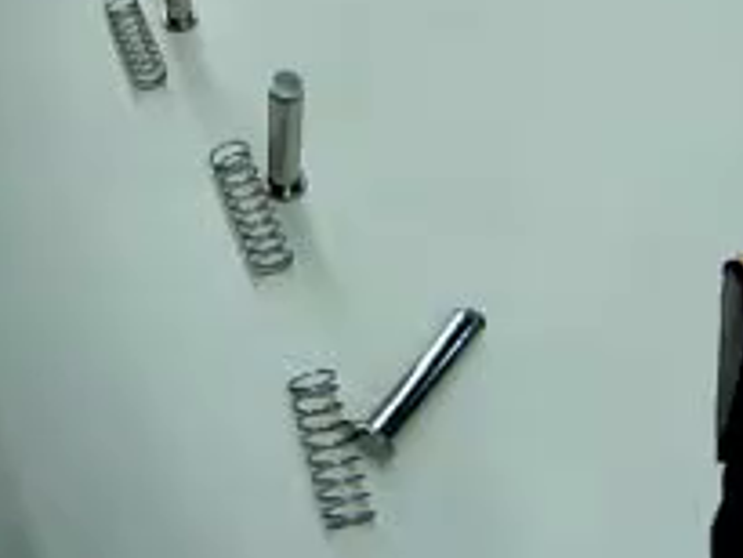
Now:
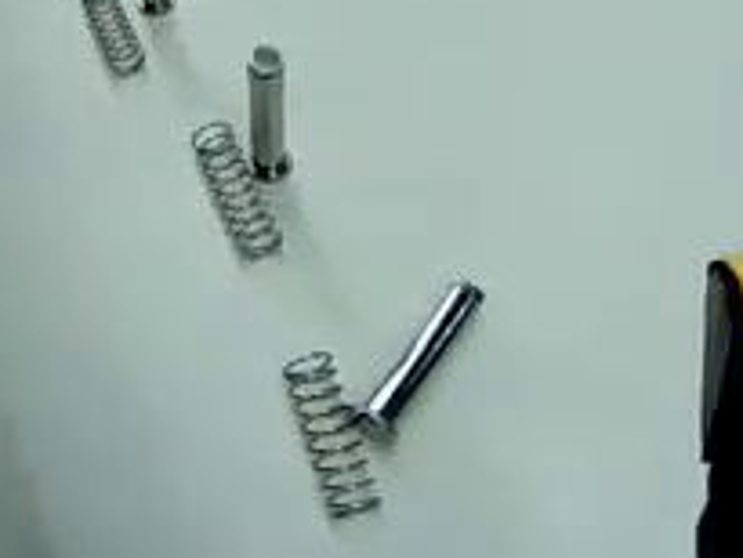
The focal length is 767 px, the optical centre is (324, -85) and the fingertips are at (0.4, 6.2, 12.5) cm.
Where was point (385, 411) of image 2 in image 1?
[385, 428]
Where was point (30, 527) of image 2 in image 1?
[16, 529]
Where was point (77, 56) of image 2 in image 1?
[101, 68]
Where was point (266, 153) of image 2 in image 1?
[281, 173]
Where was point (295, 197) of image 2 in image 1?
[307, 217]
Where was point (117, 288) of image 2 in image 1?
[130, 297]
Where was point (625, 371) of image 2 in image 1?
[621, 395]
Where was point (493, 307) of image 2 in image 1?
[494, 333]
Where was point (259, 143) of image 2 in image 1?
[275, 163]
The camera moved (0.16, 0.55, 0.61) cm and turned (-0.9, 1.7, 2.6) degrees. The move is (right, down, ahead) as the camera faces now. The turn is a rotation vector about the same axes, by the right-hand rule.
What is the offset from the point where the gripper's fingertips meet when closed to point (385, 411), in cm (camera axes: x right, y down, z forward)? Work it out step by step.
Same point in image 1: (385, 428)
Lens distortion: too large to triangulate
Depth by eye ≈ 18.5 cm
Right of the camera ≈ 1.7 cm
Down from the camera ≈ 14.1 cm
Offset = (right, down, depth) - fingertips = (1.7, 14.1, 18.5) - (0.4, 6.2, 12.5) = (1.3, 7.9, 6.0) cm
If I closed now, would that point be between the fingertips? no
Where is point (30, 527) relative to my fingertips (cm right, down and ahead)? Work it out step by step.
Same point in image 1: (16, 529)
Lens distortion: too large to triangulate
Depth by eye ≈ 15.2 cm
Right of the camera ≈ -8.3 cm
Down from the camera ≈ 17.2 cm
Offset = (right, down, depth) - fingertips = (-8.3, 17.2, 15.2) - (0.4, 6.2, 12.5) = (-8.7, 11.0, 2.7) cm
If I closed now, would that point be between the fingertips? no
